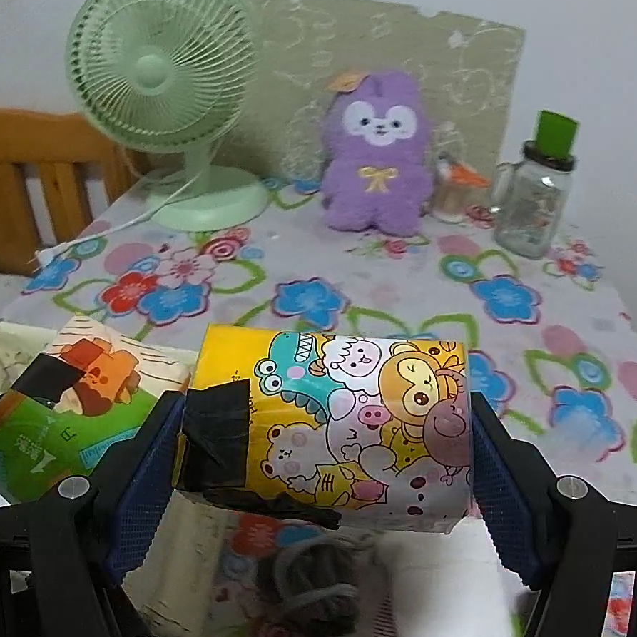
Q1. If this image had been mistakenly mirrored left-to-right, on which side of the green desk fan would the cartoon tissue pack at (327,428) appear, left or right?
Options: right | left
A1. left

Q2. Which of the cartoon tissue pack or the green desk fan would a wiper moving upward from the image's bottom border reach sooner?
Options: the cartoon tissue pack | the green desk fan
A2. the cartoon tissue pack

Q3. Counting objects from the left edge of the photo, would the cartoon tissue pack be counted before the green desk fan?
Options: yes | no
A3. no

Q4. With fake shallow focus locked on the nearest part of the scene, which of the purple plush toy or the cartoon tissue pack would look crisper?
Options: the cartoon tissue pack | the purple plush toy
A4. the cartoon tissue pack

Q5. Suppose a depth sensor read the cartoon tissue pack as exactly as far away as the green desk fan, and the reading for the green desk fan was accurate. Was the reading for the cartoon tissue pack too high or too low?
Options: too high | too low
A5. too high

